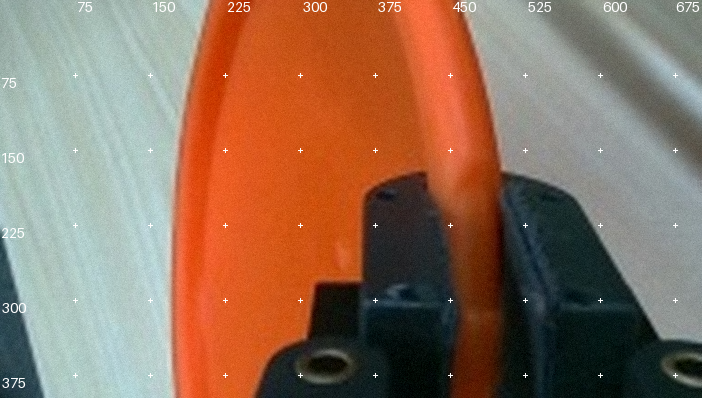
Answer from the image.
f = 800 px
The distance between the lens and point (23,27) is 37 centimetres.
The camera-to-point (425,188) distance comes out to 10 centimetres.
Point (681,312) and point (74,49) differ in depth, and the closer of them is point (681,312).
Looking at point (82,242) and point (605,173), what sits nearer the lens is point (605,173).
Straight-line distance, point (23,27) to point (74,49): 4 centimetres.
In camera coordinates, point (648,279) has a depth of 20 centimetres.
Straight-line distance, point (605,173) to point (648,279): 3 centimetres.
